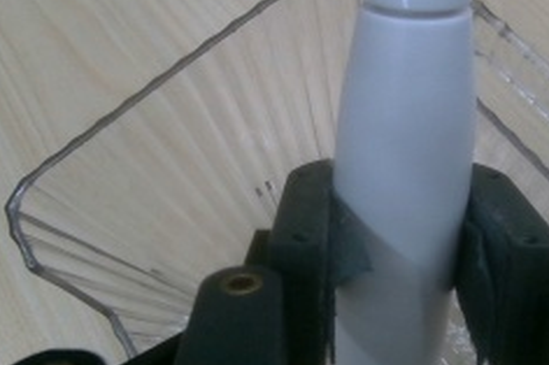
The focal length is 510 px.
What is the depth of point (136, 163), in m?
0.210
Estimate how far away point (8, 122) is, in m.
0.219
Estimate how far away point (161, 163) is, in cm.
21.0
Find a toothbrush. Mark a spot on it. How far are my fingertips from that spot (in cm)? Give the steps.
Where the fingertips would meet: pixel (385, 196), depth ~ 11.2 cm
Toothbrush: pixel (403, 163), depth ~ 8.2 cm
Ahead = object depth - fingertip depth = 8.2 - 11.2 = -3.0 cm
Right of the fingertips ~ 0.1 cm
Down from the fingertips ~ -0.7 cm
Distance = sqrt(ahead**2 + right**2 + down**2) = sqrt((-3.0)**2 + 0.1**2 + (-0.7)**2) = 3.1 cm
